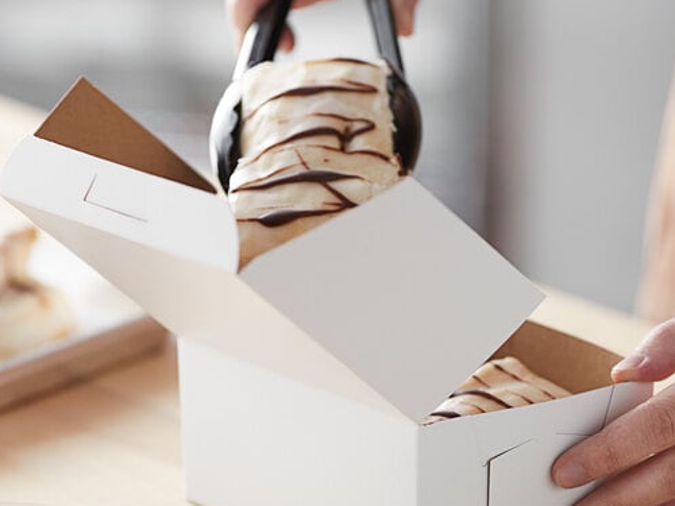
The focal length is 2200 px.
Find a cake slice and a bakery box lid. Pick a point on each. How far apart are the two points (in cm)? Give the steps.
Cake slice: pixel (309, 146), depth ≈ 94.1 cm
Bakery box lid: pixel (294, 294), depth ≈ 85.1 cm
Difference across the image ≈ 6.5 cm
Depth difference = 94.1 - 85.1 = 9.0 cm
Total distance = √(difference across the image² + depth difference²) = √(6.5² + 9.0²) = 11.1 cm
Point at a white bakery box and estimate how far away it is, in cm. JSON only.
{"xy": [330, 360], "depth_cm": 88.3}
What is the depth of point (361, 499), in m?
0.943
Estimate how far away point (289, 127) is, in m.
0.951
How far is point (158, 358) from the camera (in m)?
1.218
